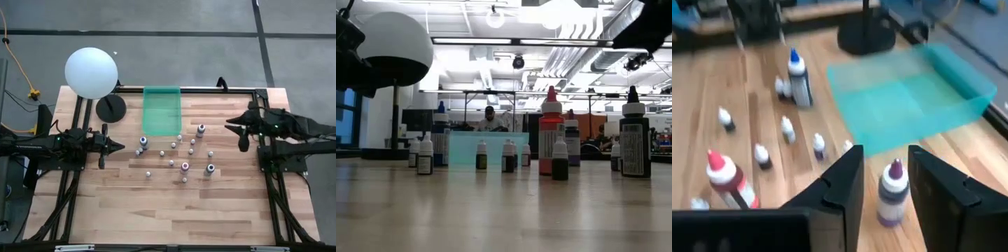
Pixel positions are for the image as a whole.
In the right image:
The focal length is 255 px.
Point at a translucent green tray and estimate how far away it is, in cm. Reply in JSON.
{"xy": [910, 104], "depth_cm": 49.9}
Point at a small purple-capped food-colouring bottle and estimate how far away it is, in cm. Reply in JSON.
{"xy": [892, 193], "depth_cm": 27.2}
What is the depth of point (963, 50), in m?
2.242
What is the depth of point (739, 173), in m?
0.299
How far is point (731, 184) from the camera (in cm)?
28.4
